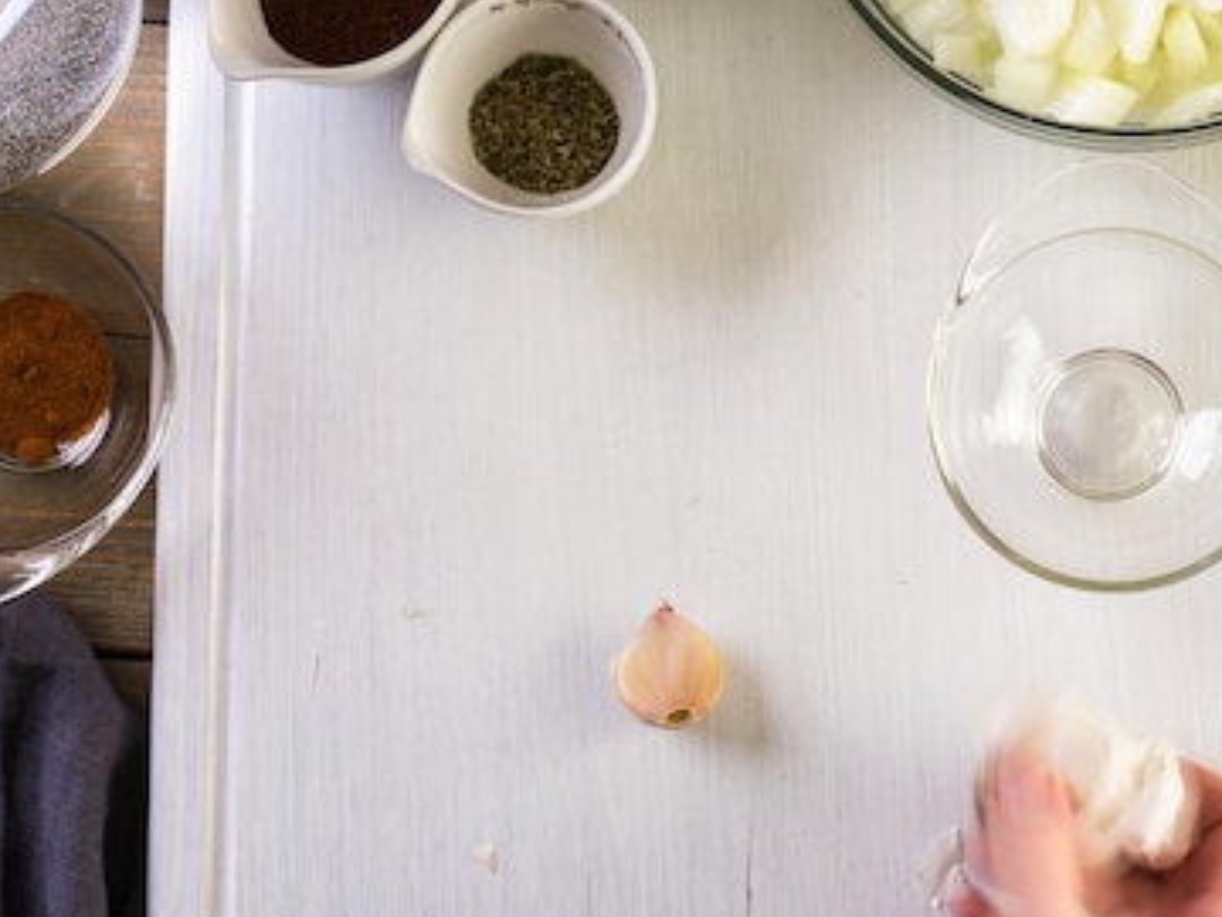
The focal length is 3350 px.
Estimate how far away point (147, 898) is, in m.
0.879
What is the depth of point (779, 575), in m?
0.877
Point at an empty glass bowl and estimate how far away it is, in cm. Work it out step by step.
Pixel: (1115, 382)
Edges: (1111, 161), (1115, 589)
Size in the image = √((1115 − 1111)² + (589 − 161)²) = 428 px
Actual size ≈ 11.0 cm
Depth = focal length × actual size ÷ size in the image = 3350 × 11.0 ÷ 428 = 86.1 cm
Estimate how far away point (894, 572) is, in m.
0.877
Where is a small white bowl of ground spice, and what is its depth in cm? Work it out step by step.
Pixel: (534, 103)
Edges: (405, 140), (653, 69)
Size in the image = √((653 − 405)² + (140 − 69)²) = 258 px
Actual size ≈ 6.7 cm
Depth = focal length × actual size ÷ size in the image = 3350 × 6.7 ÷ 258 = 87.0 cm
